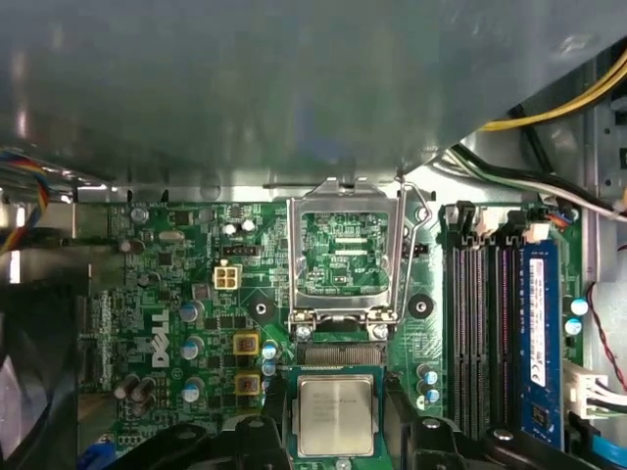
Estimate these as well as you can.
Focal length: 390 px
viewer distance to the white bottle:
Can't see any white bottle.
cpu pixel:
(334, 416)
